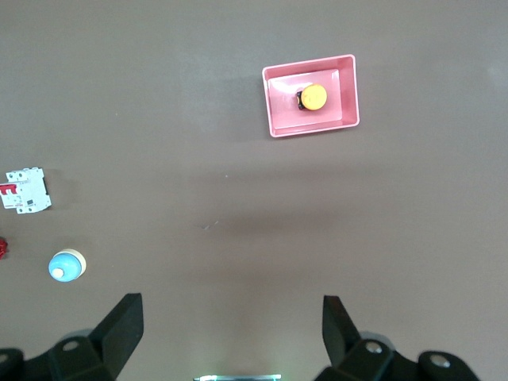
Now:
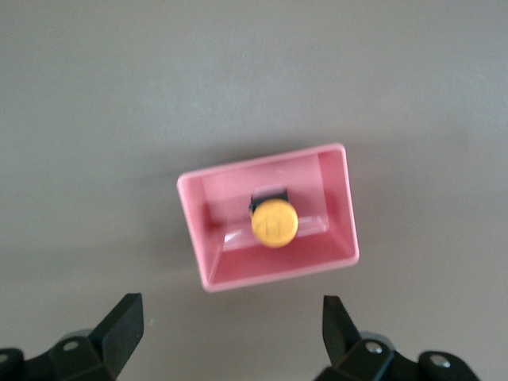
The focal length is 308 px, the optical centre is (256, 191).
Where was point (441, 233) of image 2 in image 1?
[412, 127]
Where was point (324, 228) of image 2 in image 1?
[339, 118]
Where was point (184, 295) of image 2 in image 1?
[249, 157]
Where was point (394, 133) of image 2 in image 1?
[386, 59]
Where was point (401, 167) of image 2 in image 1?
[389, 81]
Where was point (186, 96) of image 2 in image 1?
[262, 29]
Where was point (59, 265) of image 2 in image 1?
[176, 132]
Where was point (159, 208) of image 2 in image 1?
[240, 98]
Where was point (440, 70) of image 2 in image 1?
[417, 20]
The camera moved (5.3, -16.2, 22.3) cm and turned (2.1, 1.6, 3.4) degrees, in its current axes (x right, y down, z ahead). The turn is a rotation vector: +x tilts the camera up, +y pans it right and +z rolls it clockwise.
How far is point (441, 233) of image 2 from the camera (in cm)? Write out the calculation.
In image 1: (412, 127)
Lens distortion: small
With the camera's turn undone = (412, 127) rotated by (-2.1, -1.6, -3.4) degrees = (397, 131)
Parallax in y = 131 - 233 = -102 px
Pixels from centre = 131 - 191 = -60 px
Depth = (focal length * move down - pixels from centre * move ahead) / parallax = (308 * (-16.2) - (-60) * 22.3) / (-102) = (-4989.6 - (-1338)) / (-102) = -3651.6 / (-102) = 35.8 cm
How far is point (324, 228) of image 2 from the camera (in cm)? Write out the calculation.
In image 1: (339, 118)
Lens distortion: small
With the camera's turn undone = (339, 118) rotated by (-2.1, -1.6, -3.4) degrees = (325, 126)
Parallax in y = 126 - 228 = -102 px
Pixels from centre = 126 - 191 = -65 px
Depth = (focal length * move down - pixels from centre * move ahead) / parallax = (308 * (-16.2) - (-65) * 22.3) / (-102) = (-4989.6 - (-1449.5)) / (-102) = -3540.1 / (-102) = 34.7 cm
